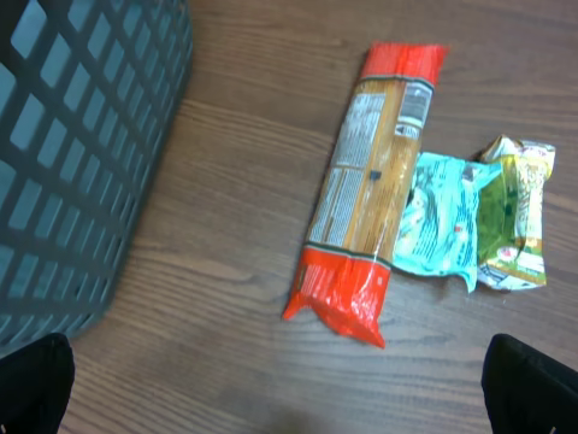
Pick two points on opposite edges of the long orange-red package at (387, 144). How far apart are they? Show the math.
Physical size ≈ 28.5 cm
Endpoints: (334, 329), (417, 44)
Size in the image = sqrt((417 - 334)^2 + (329 - 44)^2) = 297 px
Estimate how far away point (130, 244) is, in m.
0.378
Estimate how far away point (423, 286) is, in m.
0.358
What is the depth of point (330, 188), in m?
0.365
